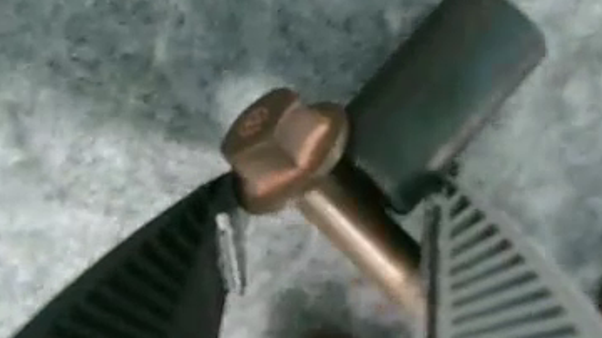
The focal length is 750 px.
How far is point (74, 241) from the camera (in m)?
0.125
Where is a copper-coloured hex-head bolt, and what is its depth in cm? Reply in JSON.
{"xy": [285, 149], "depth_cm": 10.1}
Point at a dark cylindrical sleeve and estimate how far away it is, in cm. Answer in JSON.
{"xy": [447, 86], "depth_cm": 11.5}
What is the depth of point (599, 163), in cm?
13.9
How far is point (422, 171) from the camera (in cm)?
11.2
